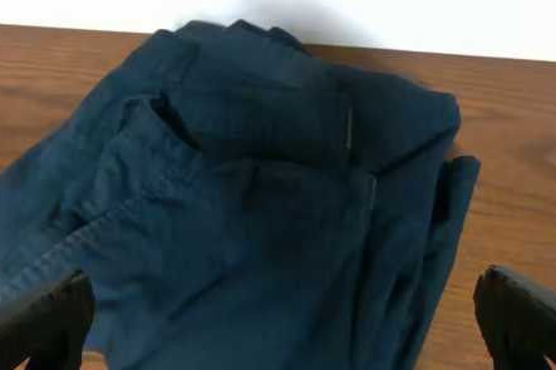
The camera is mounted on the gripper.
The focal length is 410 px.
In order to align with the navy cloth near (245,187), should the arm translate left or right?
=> left
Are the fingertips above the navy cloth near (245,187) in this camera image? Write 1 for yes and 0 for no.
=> 0
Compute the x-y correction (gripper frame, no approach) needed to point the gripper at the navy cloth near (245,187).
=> left 2.8cm / down 8.2cm
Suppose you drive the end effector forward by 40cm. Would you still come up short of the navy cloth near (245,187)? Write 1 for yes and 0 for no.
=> 0
